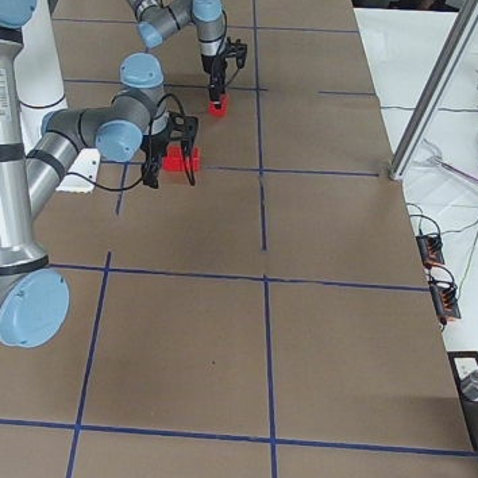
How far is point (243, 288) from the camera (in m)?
1.226
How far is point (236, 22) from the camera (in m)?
1.955
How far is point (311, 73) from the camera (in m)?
1.764
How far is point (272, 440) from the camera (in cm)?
100.5
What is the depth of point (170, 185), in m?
1.422
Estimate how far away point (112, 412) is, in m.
1.041
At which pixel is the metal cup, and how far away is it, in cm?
(475, 384), 108.6 cm
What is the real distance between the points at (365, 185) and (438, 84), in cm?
32.0
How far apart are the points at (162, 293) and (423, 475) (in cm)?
66.7
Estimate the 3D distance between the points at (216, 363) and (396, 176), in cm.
79.2
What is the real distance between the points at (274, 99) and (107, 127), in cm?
98.5
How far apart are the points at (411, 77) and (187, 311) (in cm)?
142.9
